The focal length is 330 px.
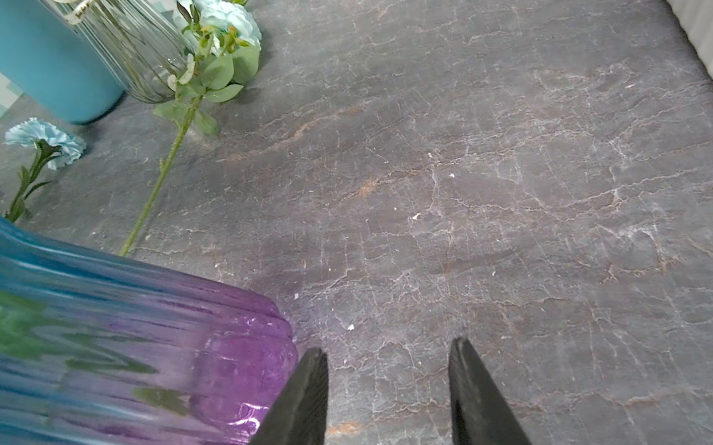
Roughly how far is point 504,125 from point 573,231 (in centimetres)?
11.0

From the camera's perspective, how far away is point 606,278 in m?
0.217

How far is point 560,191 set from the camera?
0.251 m

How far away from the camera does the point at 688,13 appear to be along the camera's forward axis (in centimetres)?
25.8

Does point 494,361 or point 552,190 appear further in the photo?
point 552,190

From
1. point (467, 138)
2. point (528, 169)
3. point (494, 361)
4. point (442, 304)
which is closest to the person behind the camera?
point (494, 361)

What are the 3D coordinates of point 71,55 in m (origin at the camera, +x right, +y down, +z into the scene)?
(-0.373, -0.206, 0.449)

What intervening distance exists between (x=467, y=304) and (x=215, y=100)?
349 millimetres

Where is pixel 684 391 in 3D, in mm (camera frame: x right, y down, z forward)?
(185, 88, 183)

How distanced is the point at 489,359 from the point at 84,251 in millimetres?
222

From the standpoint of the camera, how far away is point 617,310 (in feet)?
0.683

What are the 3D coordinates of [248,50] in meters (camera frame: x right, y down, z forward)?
(-0.142, -0.214, 0.435)

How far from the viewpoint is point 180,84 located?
398mm

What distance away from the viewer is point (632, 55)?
0.283m

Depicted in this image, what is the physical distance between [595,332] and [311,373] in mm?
205

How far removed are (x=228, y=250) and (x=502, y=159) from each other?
0.261 metres

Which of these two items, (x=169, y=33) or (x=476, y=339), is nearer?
(x=476, y=339)

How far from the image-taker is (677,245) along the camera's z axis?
21.1cm

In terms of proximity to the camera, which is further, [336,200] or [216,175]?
[216,175]

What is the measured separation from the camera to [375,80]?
37.2 centimetres

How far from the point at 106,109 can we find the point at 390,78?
0.423 m

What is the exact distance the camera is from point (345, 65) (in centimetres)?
40.1

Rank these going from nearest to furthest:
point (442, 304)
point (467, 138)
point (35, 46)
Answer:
1. point (442, 304)
2. point (467, 138)
3. point (35, 46)
